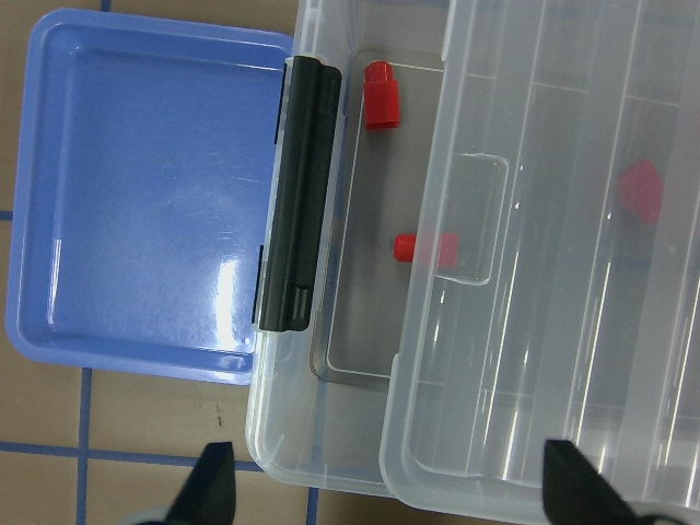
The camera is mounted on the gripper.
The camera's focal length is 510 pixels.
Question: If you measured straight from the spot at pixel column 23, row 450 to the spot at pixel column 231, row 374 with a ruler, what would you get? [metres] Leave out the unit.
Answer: 0.239

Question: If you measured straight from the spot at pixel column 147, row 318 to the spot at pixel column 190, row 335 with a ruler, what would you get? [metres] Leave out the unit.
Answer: 0.047

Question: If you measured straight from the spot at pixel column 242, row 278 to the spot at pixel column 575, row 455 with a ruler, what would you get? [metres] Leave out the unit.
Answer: 0.412

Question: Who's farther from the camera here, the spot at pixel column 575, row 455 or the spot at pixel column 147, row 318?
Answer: spot at pixel column 147, row 318

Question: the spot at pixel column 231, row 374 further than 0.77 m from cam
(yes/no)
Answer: no

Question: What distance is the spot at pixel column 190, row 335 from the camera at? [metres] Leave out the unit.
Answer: 0.510

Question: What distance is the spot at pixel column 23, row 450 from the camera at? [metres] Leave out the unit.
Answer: 0.519

